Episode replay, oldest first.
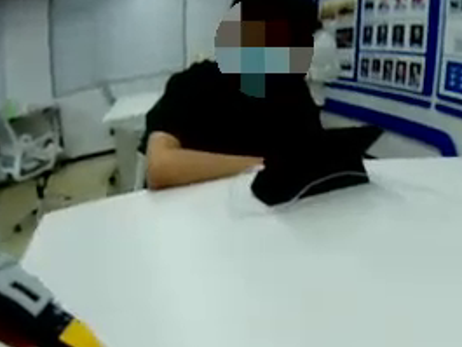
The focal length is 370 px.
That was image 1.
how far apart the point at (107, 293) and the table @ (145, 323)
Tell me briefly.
0.08 meters
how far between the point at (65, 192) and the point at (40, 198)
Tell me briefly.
It comes to 0.74 meters.
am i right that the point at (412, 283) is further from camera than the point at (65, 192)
no
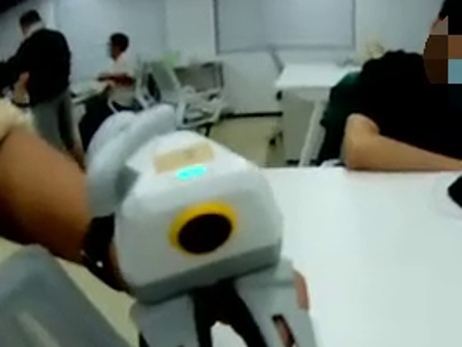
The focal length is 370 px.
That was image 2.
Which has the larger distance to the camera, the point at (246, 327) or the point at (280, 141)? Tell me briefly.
The point at (280, 141) is further away.
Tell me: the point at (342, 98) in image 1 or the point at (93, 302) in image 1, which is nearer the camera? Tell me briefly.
The closer one is the point at (93, 302) in image 1.
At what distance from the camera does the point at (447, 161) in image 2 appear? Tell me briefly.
0.67 meters or so.
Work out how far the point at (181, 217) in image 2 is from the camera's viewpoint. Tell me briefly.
0.14 meters, roughly.
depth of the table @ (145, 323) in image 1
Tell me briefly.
Close to 0.33 meters.
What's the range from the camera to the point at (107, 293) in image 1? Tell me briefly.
Depth: 0.38 meters.
